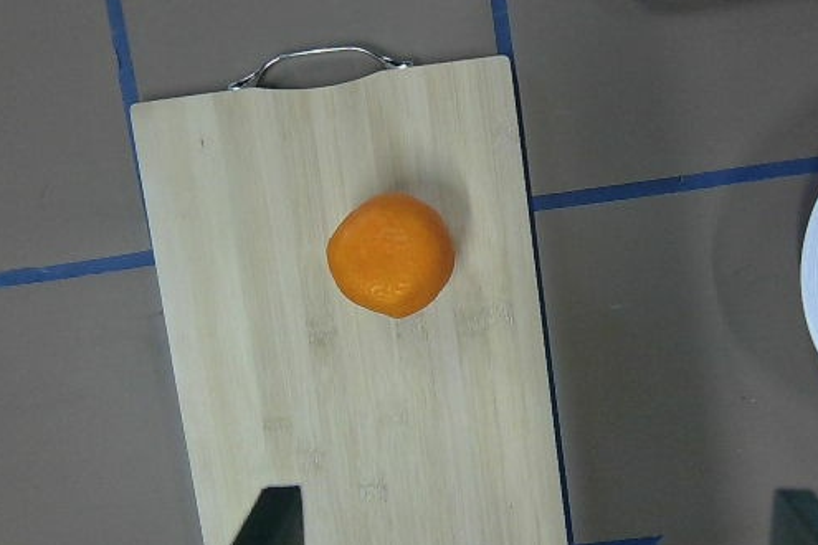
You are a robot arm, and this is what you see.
teleop check: sideways distance from claw to the orange?
=> 5.8 cm left
Is moving up or moving down in the wrist cam view what aims the gripper at the orange?
=> up
How far does the camera sit from the orange?
=> 42.9 cm
